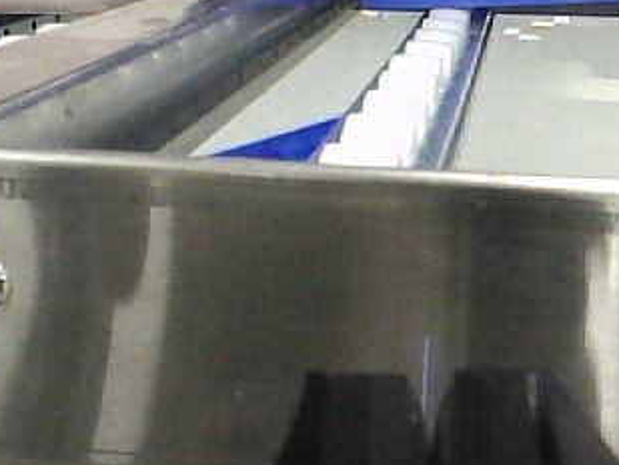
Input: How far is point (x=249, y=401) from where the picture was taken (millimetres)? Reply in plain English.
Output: From the viewpoint of this photo, point (x=249, y=401) is 187 millimetres away.
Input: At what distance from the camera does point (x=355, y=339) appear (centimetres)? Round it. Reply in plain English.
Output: Measured from the camera, point (x=355, y=339) is 16 centimetres away.
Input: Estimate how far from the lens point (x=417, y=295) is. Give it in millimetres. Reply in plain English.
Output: In camera coordinates, point (x=417, y=295) has a depth of 174 millimetres.
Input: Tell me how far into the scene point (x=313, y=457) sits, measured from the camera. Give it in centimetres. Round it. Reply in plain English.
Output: Point (x=313, y=457) sits 10 centimetres from the camera.
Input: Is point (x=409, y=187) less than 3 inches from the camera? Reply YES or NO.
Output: NO.
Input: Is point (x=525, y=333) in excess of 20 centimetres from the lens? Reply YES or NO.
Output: NO.
